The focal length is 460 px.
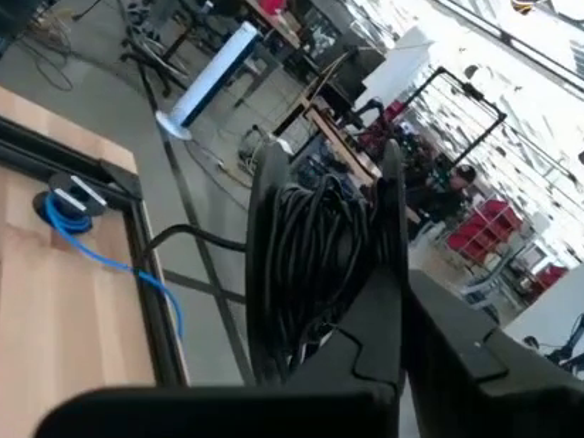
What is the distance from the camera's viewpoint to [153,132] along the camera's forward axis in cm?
310.4

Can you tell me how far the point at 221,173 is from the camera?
3432mm

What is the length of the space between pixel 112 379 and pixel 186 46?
4.00m

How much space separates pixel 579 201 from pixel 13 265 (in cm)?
495.4

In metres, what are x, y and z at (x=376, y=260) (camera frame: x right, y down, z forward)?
(0.022, 0.010, 0.114)

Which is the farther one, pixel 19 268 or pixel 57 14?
pixel 57 14

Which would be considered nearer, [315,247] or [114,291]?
[315,247]

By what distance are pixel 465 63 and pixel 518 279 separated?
7.466ft

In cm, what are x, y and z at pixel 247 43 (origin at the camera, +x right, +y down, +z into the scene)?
(-29.6, -121.6, 321.2)

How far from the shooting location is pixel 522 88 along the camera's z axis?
4.34 m

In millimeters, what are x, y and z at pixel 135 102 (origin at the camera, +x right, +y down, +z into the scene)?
(-1055, -798, 3286)

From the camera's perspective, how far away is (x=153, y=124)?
322.8 centimetres

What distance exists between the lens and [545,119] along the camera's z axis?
4332 mm

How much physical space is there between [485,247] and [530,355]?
190.96 inches

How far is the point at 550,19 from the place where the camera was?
3.43 m

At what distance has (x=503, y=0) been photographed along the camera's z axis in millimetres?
3879

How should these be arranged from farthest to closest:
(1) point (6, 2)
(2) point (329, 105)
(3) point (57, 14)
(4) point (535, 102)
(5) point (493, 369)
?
(4) point (535, 102) → (2) point (329, 105) → (3) point (57, 14) → (1) point (6, 2) → (5) point (493, 369)

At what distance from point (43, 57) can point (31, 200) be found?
262.7 cm

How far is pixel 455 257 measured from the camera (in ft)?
14.89

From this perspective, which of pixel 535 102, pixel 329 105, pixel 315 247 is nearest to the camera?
pixel 315 247

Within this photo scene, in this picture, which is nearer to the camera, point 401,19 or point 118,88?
point 118,88

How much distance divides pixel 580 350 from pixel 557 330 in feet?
4.87

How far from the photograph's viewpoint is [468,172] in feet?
11.54
